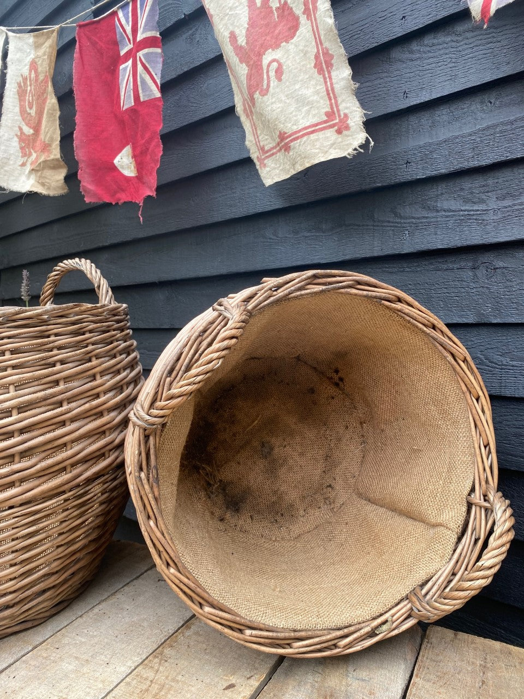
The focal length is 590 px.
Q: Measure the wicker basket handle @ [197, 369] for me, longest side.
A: About 21.1 centimeters.
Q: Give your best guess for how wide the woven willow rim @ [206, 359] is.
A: 54.1 centimeters, roughly.
